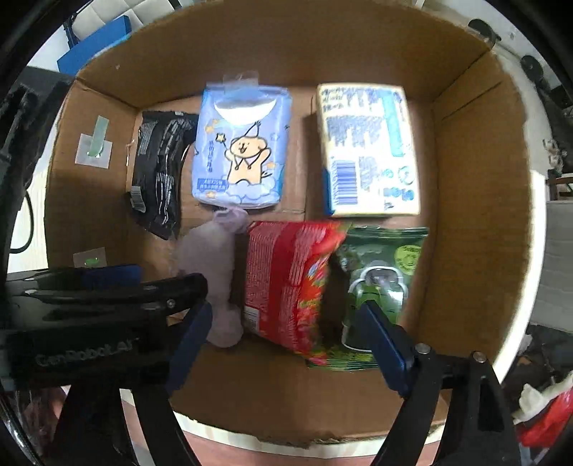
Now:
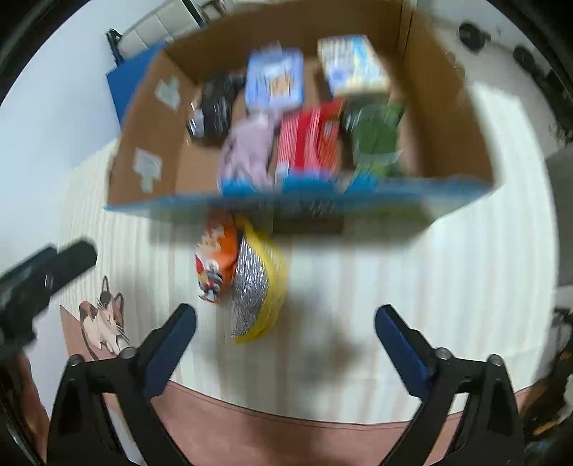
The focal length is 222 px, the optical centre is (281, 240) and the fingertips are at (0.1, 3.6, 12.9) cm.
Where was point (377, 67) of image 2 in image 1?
[411, 162]
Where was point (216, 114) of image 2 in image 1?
[156, 198]
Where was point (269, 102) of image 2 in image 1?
[228, 192]
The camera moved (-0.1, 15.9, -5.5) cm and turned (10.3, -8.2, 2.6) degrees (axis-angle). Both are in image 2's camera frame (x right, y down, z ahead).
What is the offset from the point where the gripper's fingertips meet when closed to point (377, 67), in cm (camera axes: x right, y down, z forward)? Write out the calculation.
Same point in image 1: (411, 162)
Lens distortion: too large to triangulate
Depth ≈ 17.6 cm
Right of the camera ≈ 10.9 cm
Down from the camera ≈ -19.5 cm
From the fingertips = (right, down, depth) − fingertips = (10.9, -19.5, 17.6) − (0.1, 3.6, 12.9) = (10.8, -23.1, 4.7) cm
Would the fingertips close on that exact spot? no
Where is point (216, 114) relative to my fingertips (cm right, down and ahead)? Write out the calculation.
Same point in image 1: (156, 198)
Lens distortion: too large to triangulate
Depth ≈ 24.9 cm
Right of the camera ≈ -8.5 cm
Down from the camera ≈ -16.5 cm
From the fingertips = (right, down, depth) − fingertips = (-8.5, -16.5, 24.9) − (0.1, 3.6, 12.9) = (-8.6, -20.1, 12.0) cm
Would the fingertips close on that exact spot? no
